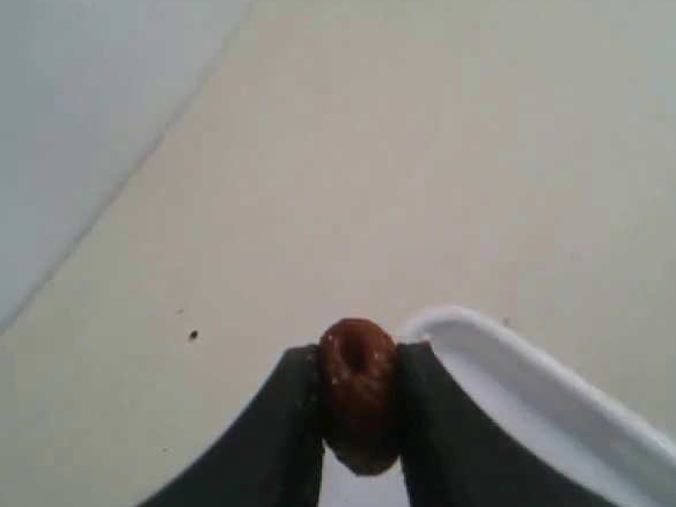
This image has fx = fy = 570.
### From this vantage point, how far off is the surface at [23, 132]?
30.7 cm

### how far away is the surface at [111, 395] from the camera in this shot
31.4 cm

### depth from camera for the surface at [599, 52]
28.1 cm

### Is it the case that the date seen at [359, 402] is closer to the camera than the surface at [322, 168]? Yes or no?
Yes

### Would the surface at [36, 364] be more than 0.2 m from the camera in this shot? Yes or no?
Yes

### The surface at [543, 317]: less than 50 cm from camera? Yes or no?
Yes

